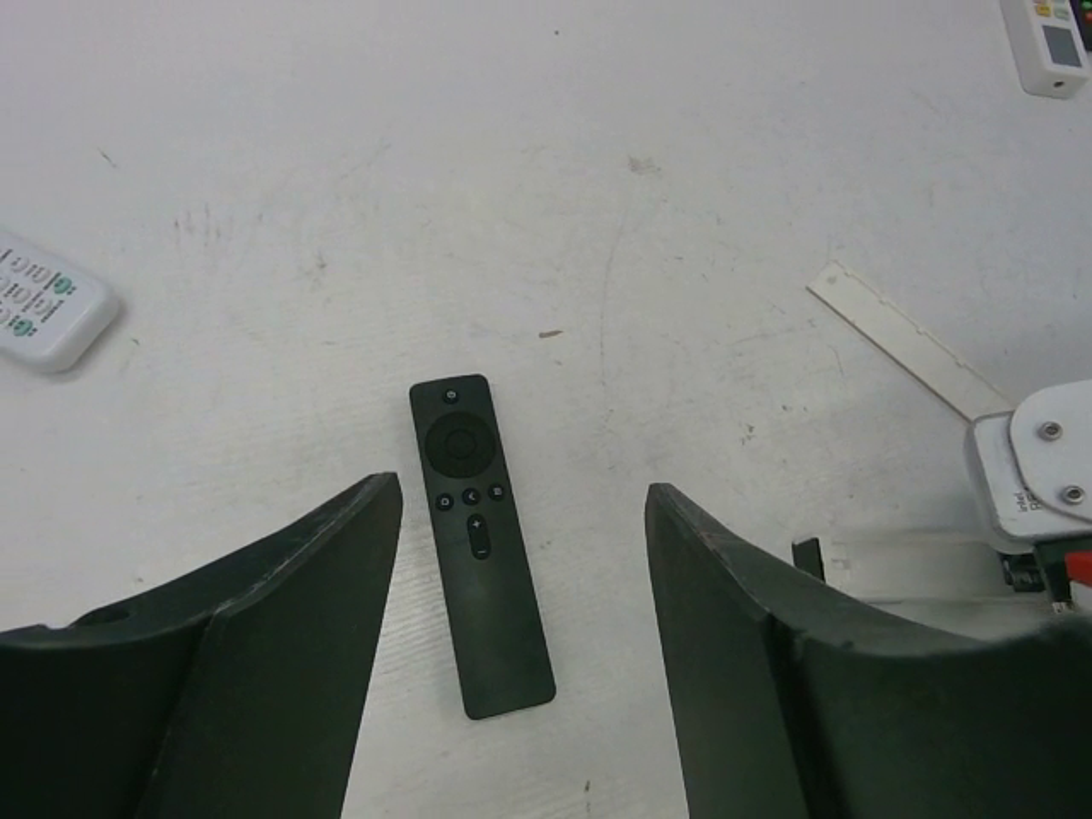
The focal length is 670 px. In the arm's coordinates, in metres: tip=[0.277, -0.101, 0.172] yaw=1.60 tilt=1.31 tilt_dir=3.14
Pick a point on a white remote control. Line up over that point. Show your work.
White remote control: pixel (55, 307)
Going straight down, the gripper lands at: (490, 599)
Offset right in the image ≈ -0.203 m
Offset up in the image ≈ 0.119 m
Image right, in the arm's axes = (cos(yaw), sin(yaw)) = (cos(1.60), sin(1.60)) = (-0.029, 1.000)
Image up, in the arm's axes = (-sin(yaw), cos(yaw)) = (-1.000, -0.029)
Move = offset right × image right + offset up × image up = -0.203 × (-0.029, 1.000) + 0.119 × (-1.000, -0.029) = (-0.113, -0.206) m
Goal = tip + move = (0.277, -0.101) + (-0.113, -0.206) = (0.164, -0.307) m
Distance to move = √((-0.113)² + (-0.206)²) = 0.235 m
Lined up already (within 0.02 m)? 0.235 ≥ 0.02, so no
